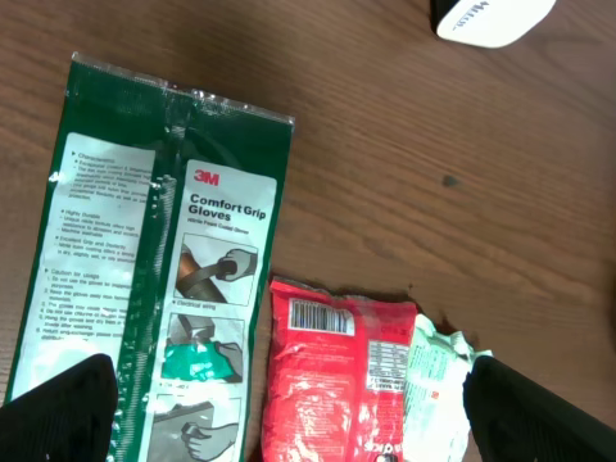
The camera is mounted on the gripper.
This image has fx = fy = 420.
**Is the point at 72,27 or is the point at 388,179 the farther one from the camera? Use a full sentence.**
Checking the point at 72,27 against the point at 388,179, the farther from the camera turns out to be the point at 388,179.

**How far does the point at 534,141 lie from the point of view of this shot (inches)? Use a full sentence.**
Seen from the camera, the point at 534,141 lies at a depth of 16.0 inches.

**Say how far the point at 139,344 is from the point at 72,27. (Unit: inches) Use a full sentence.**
Between the point at 139,344 and the point at 72,27, the distance is 7.7 inches.

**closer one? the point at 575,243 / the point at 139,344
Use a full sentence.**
In the comparison between the point at 575,243 and the point at 139,344, the closer to the camera is the point at 139,344.

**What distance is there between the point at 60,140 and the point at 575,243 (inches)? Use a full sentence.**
In the real scene, the point at 60,140 and the point at 575,243 are separated by 17.6 inches, point to point.

